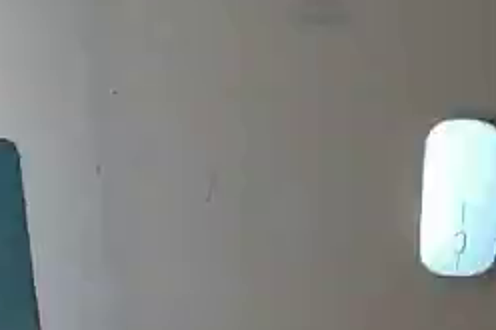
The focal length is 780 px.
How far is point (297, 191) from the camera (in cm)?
56.8
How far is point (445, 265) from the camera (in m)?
0.557
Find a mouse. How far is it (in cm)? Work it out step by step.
Pixel: (465, 197)
Endpoints: (464, 119), (464, 275)
Size in pixels = 275 - 119 = 156 px
True size ~ 11.1 cm
Depth = focal length * true size / size in pixels = 780 * 11.1 / 156 = 55.5 cm
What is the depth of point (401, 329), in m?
0.581
